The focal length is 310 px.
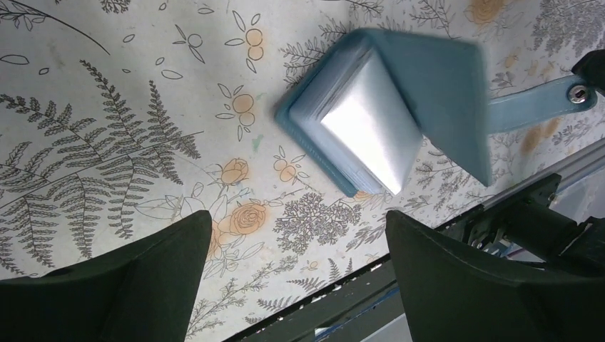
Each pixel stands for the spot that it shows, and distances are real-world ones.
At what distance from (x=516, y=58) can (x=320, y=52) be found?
218 mm

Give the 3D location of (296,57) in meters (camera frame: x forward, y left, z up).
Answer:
(0.183, 0.005, 0.070)

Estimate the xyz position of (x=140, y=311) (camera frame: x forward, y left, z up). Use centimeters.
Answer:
(8.3, 4.5, -3.8)

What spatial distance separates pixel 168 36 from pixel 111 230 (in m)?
0.112

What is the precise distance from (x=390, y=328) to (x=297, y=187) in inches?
11.48

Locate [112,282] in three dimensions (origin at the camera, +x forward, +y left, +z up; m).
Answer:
(0.071, 0.045, -0.025)

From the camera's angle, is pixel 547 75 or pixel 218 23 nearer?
pixel 218 23

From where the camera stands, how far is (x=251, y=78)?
17.5 cm

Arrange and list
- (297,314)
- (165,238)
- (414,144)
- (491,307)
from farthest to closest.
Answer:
(297,314) > (414,144) > (165,238) > (491,307)

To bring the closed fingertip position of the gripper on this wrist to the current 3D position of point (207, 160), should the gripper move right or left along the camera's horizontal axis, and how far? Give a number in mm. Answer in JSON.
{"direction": "left", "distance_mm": 56}

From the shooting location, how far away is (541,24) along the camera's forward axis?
0.934 feet

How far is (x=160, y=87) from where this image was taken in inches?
6.09

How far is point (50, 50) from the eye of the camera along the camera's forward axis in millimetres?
129

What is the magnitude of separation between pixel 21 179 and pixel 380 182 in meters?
0.211

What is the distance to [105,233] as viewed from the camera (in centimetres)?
17.3

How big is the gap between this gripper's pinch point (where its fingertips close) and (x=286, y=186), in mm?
74

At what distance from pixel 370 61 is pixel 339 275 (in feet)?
0.668

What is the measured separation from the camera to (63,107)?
13.9cm

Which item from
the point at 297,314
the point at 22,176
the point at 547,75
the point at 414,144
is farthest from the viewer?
the point at 547,75

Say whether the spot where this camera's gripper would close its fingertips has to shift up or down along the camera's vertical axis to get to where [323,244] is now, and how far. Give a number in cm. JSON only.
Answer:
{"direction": "down", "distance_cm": 4.2}

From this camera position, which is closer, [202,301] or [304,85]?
[304,85]

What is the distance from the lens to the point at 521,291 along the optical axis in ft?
0.189

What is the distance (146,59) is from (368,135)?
0.139 m

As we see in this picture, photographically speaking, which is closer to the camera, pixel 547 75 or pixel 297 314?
pixel 297 314

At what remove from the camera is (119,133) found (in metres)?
0.155

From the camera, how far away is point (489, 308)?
0.068 meters

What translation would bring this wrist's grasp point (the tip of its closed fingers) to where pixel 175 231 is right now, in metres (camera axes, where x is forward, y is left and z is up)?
(-0.040, 0.044, -0.002)
